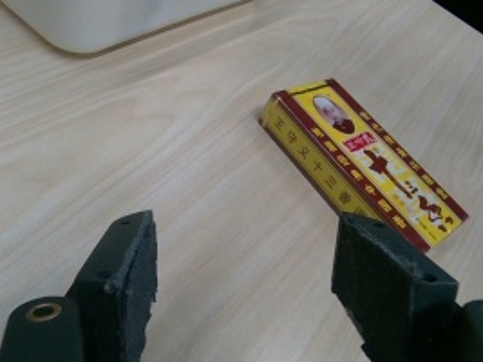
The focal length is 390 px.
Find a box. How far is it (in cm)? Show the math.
Pixel: (357, 165)
Edges: (280, 90), (435, 245)
Size in the image = √((435 − 280)² + (245 − 90)²) = 219 px
True size ≈ 12.0 cm
Distance from the camera = focal length × true size ÷ size in the image = 390 × 12.0 ÷ 219 = 21.4 cm
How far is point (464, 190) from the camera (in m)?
0.276
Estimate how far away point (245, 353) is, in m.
0.162
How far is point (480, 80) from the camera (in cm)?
39.2
